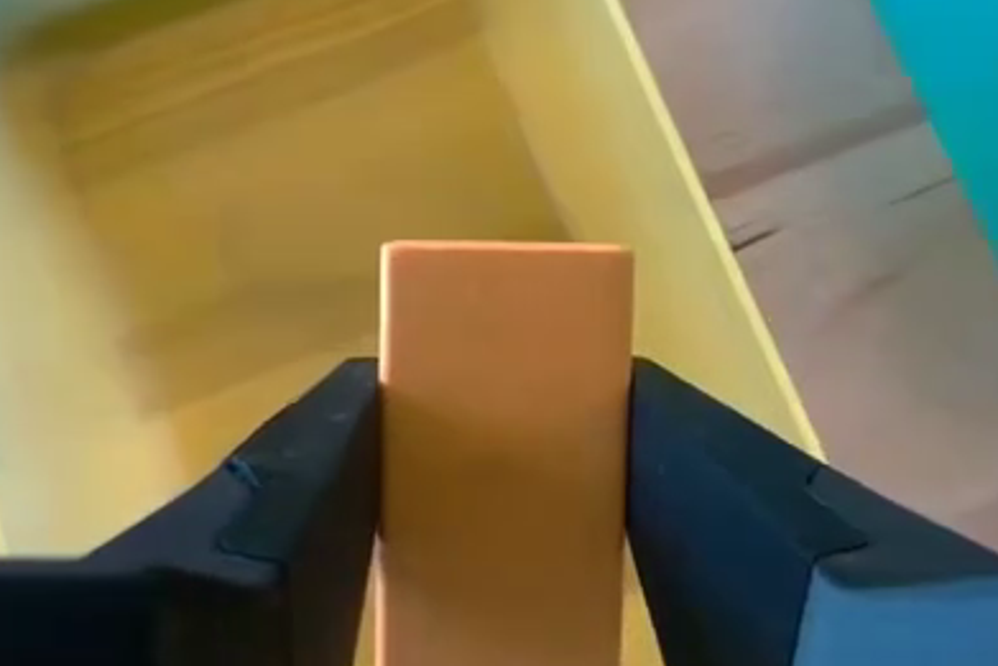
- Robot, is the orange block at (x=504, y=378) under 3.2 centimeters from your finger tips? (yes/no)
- Yes
